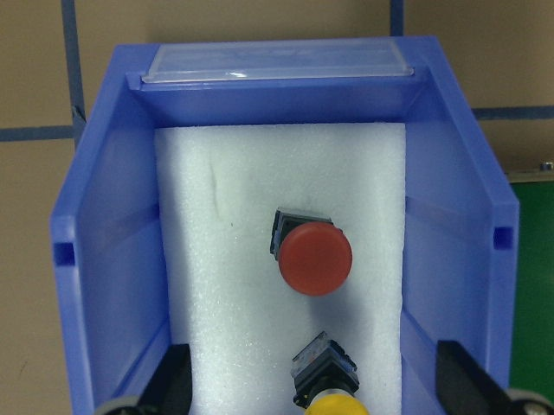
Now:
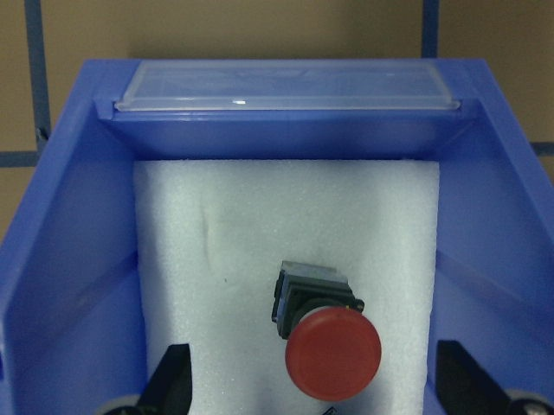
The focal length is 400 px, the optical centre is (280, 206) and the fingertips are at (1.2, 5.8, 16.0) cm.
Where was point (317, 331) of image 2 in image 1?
[302, 239]
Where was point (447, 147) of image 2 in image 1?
[410, 110]
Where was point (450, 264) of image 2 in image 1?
[416, 204]
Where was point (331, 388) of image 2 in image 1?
[313, 282]
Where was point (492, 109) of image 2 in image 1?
[438, 74]
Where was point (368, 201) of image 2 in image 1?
[347, 156]
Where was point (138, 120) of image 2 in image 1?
[160, 90]
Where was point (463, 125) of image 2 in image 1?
[418, 89]
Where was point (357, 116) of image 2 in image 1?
[332, 82]
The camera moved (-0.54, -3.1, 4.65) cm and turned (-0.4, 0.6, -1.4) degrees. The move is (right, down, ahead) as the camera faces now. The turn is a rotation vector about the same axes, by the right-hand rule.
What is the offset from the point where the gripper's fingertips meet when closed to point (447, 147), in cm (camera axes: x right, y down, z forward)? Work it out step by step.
In image 1: (410, 110)
Lens distortion: small
Corrected for the turn = (410, 110) rotated by (0.4, -0.6, 1.4) degrees = (408, 111)
Disparity in x = 408 - 447 = -39 px
Pixels from centre = 408 - 280 = 128 px
Depth = (focal length * move right - pixels from centre * move ahead) / disparity = (400 * (-0.54) - 128 * 4.65) / (-39) = (-216 - 595.2) / (-39) = -811.2 / (-39) = 20.8 cm
Right of the camera = (x - centre x) * depth / focal length = (447 - 280) * 20.8 / 400 = 8.7 cm
Down from the camera = (y - centre y) * depth / focal length = (147 - 206) * 20.8 / 400 = -3.1 cm
From the fingertips = (right, down, depth) - fingertips = (8.7, -3.1, 20.8) - (1.2, 5.8, 16.0) = (7.5, -8.9, 4.8) cm
Would the fingertips close on that exact spot? no
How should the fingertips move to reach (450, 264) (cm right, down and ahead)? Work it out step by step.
In image 1: (416, 204)
Lens distortion: small
Corrected for the turn = (416, 204) rotated by (0.4, -0.6, 1.4) degrees = (411, 204)
Disparity in y = 204 - 264 = -60 px
Pixels from centre = 204 - 206 = -2 px
Depth = (focal length * move down - pixels from centre * move ahead) / disparity = (400 * (-3.1) - (-2) * 4.65) / (-60) = (-1240 - (-9.3)) / (-60) = -1230.7 / (-60) = 20.5 cm
Right of the camera = (x - centre x) * depth / focal length = (450 - 280) * 20.5 / 400 = 8.7 cm
Down from the camera = (y - centre y) * depth / focal length = (264 - 206) * 20.5 / 400 = 3.0 cm
From the fingertips = (right, down, depth) - fingertips = (8.7, 3.0, 20.5) - (1.2, 5.8, 16.0) = (7.5, -2.8, 4.5) cm
Would the fingertips close on that exact spot? no
